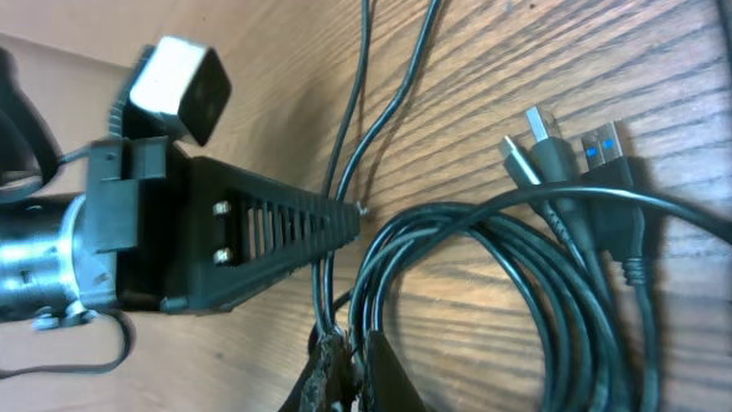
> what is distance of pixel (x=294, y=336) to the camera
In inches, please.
Depth: 10.5 inches.
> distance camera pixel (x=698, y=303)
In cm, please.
About 10.9 centimeters from the camera.
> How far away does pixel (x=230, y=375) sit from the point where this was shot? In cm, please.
Roughly 34.7 centimeters.
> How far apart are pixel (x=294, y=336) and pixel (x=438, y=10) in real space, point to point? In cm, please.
They're about 21.2 centimeters apart.
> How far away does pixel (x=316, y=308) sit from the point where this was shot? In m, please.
It's 0.222 meters away.
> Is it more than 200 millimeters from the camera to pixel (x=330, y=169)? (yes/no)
Yes
